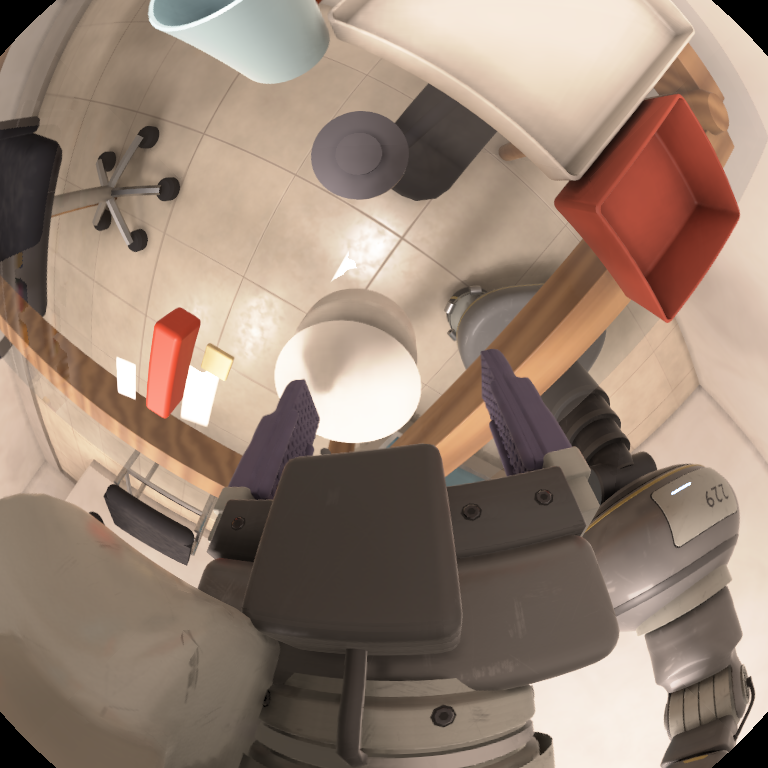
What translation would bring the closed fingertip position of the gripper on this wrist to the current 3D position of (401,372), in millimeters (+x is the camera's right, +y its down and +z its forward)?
(4, -8, 16)

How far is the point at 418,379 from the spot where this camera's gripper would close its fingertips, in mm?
23

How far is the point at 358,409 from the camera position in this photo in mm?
190

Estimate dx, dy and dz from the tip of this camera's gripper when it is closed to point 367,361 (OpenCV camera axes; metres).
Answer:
(-0.015, -0.014, 0.012)

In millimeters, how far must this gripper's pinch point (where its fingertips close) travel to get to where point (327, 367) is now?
43

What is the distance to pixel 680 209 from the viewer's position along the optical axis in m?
0.135

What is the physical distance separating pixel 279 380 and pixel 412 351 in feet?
0.293

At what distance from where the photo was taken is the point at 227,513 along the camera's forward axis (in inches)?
2.92

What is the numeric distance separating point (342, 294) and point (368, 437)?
98 mm

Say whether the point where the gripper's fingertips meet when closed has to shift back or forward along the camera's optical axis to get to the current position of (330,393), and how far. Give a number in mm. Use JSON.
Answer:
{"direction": "forward", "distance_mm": 26}

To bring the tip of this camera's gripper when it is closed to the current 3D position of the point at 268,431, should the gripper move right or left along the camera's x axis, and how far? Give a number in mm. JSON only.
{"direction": "left", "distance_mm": 54}

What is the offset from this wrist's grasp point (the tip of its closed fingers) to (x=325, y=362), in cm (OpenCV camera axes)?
(-3.9, -1.4, 1.4)

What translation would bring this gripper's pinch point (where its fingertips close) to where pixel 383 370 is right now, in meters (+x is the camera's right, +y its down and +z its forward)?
(-0.006, -0.009, 0.015)

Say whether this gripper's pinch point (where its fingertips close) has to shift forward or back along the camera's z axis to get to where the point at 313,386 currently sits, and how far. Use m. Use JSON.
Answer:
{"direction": "forward", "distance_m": 0.023}

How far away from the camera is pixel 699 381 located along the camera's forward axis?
1090 millimetres

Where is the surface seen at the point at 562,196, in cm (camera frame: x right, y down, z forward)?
(11.7, -12.3, 14.8)

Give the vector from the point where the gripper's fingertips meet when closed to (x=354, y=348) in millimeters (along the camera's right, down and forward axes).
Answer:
(-22, -21, 8)

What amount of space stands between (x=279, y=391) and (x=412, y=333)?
9.6cm

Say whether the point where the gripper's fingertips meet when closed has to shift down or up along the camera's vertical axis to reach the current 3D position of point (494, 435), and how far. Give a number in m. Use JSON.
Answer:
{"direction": "down", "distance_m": 0.021}

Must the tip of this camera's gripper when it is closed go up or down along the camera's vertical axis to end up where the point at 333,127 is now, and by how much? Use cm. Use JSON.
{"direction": "up", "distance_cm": 15.7}
